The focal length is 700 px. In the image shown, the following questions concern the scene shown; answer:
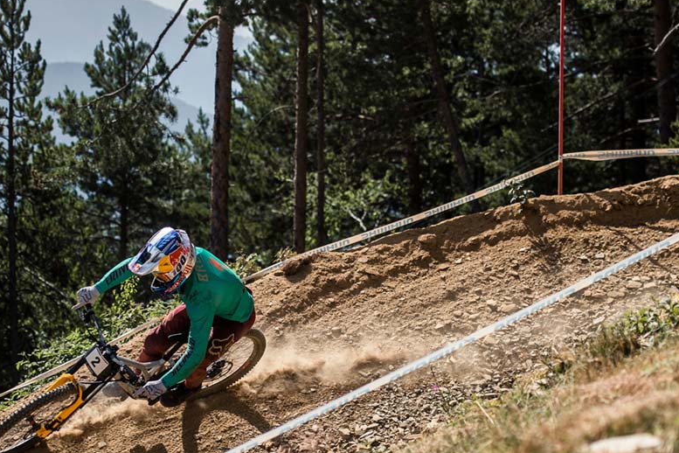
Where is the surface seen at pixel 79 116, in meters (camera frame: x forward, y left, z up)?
(21.71, 8.14, 3.42)

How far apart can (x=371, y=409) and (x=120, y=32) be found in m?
27.4

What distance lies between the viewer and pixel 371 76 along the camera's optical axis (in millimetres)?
21122

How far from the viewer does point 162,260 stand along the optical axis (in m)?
6.50

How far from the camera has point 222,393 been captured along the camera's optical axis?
25.1 ft

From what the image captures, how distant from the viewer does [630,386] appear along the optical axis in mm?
4532

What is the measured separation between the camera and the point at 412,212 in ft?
94.7

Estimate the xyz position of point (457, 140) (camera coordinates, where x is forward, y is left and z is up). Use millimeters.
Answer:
(20826, -3469, 2526)

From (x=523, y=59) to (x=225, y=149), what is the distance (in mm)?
9510

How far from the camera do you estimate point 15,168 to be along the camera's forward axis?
28310 millimetres

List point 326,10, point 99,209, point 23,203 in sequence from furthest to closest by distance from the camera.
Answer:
point 99,209 > point 23,203 > point 326,10

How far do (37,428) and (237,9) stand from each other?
41.3ft

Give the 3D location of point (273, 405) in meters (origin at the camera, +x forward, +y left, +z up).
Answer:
(7.40, 0.71, -1.92)

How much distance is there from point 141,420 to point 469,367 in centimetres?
358

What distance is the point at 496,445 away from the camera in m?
4.23

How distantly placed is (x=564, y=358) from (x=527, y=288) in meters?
2.52

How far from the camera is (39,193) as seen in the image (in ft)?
95.6

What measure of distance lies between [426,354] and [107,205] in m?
30.0

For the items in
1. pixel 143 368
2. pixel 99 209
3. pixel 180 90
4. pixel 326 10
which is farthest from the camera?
pixel 99 209

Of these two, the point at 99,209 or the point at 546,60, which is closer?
the point at 546,60

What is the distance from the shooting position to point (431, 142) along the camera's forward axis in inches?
1031

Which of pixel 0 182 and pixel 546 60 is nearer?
pixel 546 60

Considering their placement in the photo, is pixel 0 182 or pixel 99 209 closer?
pixel 0 182
